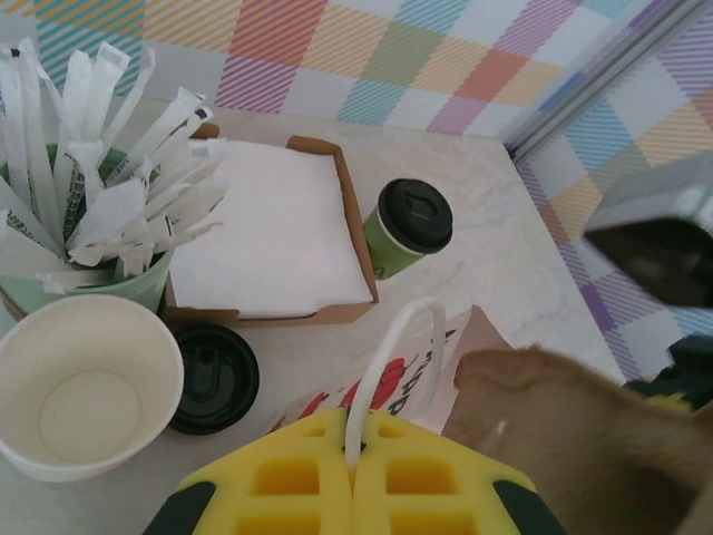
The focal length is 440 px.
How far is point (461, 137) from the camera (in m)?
0.779
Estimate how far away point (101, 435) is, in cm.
29.7
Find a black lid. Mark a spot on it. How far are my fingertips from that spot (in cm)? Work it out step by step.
Where the fingertips would meet: at (353, 434), depth ≈ 9.3 cm
Black lid: at (221, 381), depth ≈ 38.1 cm
Ahead = object depth - fingertip depth = 38.1 - 9.3 = 28.8 cm
Right of the fingertips ≈ -11.3 cm
Down from the fingertips ≈ 6.3 cm
Distance = sqrt(ahead^2 + right^2 + down^2) = sqrt(28.8^2 + (-11.3)^2 + 6.3^2) = 31.6 cm
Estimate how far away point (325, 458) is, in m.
0.071
